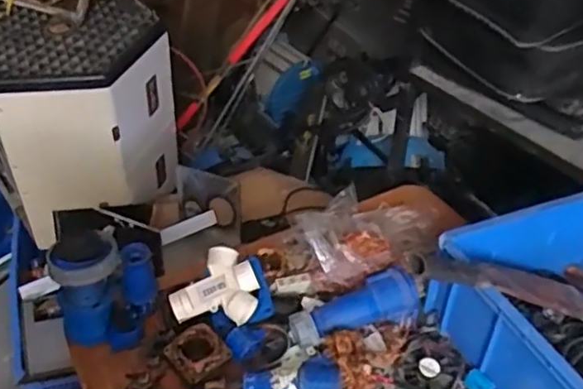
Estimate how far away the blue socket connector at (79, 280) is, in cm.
101.2
